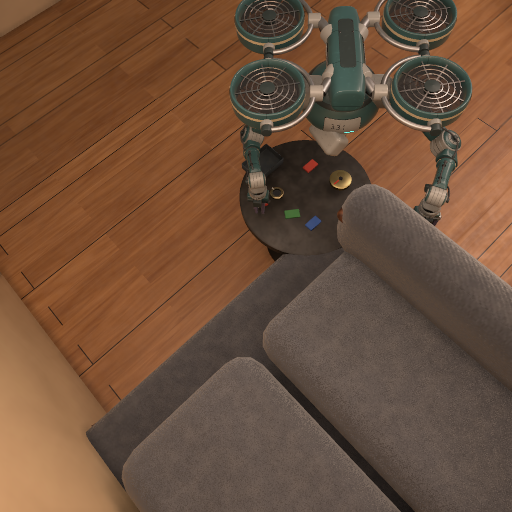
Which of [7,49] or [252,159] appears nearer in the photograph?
[252,159]

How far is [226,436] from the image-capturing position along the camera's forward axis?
4.383ft

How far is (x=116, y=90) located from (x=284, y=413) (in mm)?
2262

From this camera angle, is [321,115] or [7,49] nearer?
[321,115]

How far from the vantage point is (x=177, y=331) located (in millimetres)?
2166

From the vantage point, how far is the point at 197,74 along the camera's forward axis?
280.0 cm

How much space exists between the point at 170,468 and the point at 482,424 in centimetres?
91.1

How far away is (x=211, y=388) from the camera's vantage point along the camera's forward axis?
140.5 centimetres

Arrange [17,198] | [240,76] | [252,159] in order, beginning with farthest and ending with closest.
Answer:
[17,198]
[252,159]
[240,76]

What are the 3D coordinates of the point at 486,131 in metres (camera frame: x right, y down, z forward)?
(1.283, -0.693, 2.526)

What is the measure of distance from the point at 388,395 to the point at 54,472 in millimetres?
945

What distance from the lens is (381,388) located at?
136.7 centimetres

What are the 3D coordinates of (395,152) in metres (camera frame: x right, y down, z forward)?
(0.769, -0.571, 2.502)

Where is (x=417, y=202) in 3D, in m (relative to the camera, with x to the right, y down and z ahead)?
(0.845, -0.280, 2.373)

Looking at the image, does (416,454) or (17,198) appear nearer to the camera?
(416,454)

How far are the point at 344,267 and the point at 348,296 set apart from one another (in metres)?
0.11

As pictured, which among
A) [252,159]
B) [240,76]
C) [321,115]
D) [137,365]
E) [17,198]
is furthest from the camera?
[17,198]

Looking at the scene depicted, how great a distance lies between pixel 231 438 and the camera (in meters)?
1.33

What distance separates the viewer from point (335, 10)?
1525 mm

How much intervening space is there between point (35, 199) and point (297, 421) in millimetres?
1938

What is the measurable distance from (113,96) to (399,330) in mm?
2230

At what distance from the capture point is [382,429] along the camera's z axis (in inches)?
52.07

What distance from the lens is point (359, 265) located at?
1.53 meters
